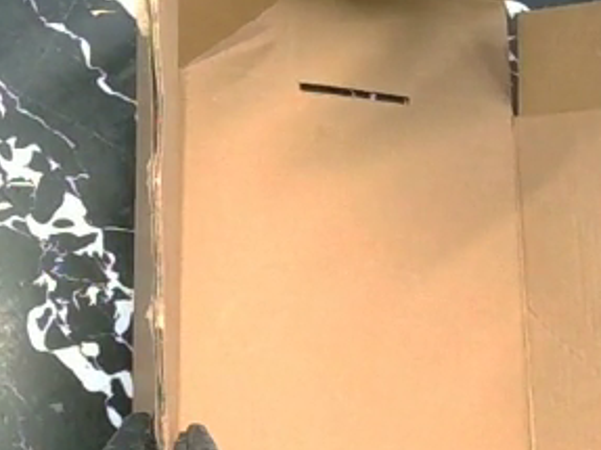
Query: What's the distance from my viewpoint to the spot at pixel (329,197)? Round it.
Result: 18 inches
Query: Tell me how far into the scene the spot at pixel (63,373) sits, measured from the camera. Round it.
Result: 15 inches
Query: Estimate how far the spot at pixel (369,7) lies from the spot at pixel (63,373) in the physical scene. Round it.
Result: 10 inches
